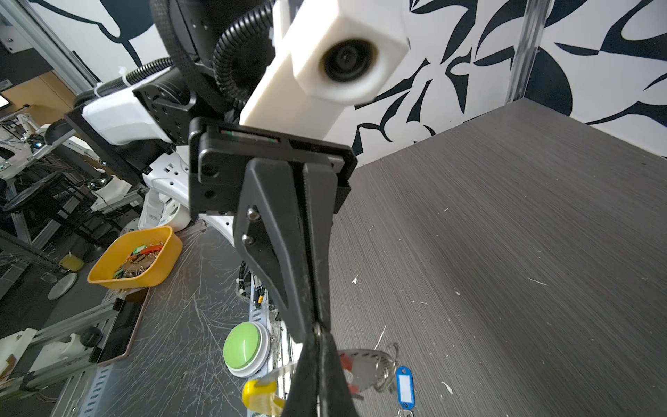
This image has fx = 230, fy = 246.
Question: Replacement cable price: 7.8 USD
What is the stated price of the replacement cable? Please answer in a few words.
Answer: 7.8 USD

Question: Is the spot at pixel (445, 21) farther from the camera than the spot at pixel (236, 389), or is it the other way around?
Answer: spot at pixel (445, 21)

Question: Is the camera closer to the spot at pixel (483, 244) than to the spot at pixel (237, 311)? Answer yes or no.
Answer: Yes.

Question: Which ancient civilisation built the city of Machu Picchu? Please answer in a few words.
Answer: The Inca civilisation

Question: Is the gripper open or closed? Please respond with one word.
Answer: Closed

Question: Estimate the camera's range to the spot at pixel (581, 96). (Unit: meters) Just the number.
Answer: 0.552

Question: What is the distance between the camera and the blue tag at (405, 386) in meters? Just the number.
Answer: 0.337

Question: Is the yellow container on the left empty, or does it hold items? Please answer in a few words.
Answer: It holds items

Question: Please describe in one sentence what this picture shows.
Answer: A black and white robotic gripper is positioned over a dark work surface in a cluttered workspace, with a black-and-white patterned wall in the background.

